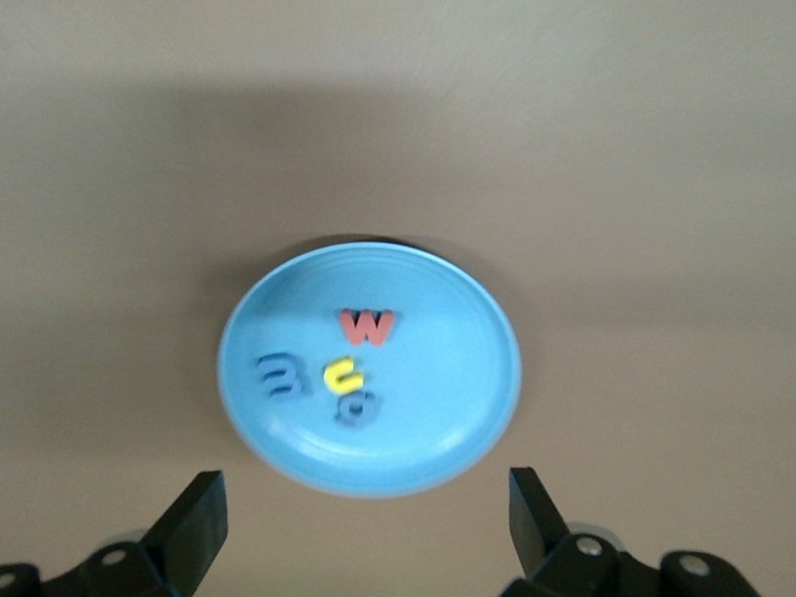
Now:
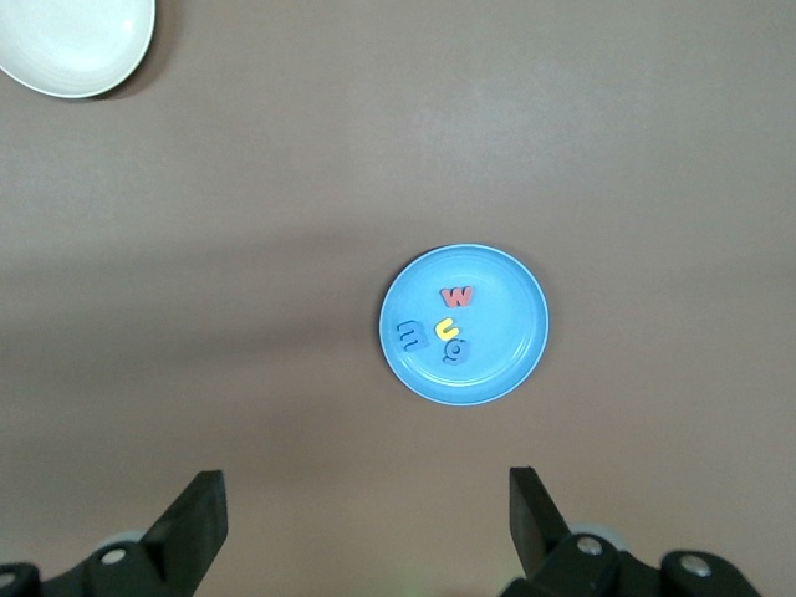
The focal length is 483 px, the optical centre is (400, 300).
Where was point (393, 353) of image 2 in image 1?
[247, 404]
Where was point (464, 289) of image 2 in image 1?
[380, 314]
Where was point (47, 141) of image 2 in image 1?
out of view
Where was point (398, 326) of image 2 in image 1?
[259, 361]
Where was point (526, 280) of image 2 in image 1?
[491, 314]
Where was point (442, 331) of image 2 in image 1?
[334, 379]
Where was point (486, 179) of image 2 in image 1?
[444, 116]
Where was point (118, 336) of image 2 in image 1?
out of view
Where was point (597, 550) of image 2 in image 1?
on the gripper
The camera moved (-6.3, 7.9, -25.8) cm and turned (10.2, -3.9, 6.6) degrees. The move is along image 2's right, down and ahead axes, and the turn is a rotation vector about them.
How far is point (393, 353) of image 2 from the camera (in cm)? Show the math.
Same point in image 1: (247, 404)
Lens distortion: small
With the camera's turn undone = (247, 404) rotated by (-10.2, 3.9, -6.6) degrees = (293, 512)
Parallax in y = 512 - 353 = 159 px
Pixels from centre = 512 - 300 = 212 px
Depth = (focal length × move down - pixels from centre × move ahead) / parallax = (483 × 7.9 - 212 × (-25.8)) / 159 = (3815.7 - (-5469.6)) / 159 = 9285.3 / 159 = 58.4 cm
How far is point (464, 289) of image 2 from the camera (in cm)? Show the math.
Same point in image 1: (380, 314)
Lens distortion: small
With the camera's turn undone = (380, 314) rotated by (-10.2, 3.9, -6.6) degrees = (420, 402)
Parallax in y = 402 - 289 = 113 px
Pixels from centre = 402 - 300 = 102 px
Depth = (focal length × move down - pixels from centre × move ahead) / parallax = (483 × 7.9 - 102 × (-25.8)) / 113 = (3815.7 - (-2631.6)) / 113 = 6447.3 / 113 = 57.1 cm
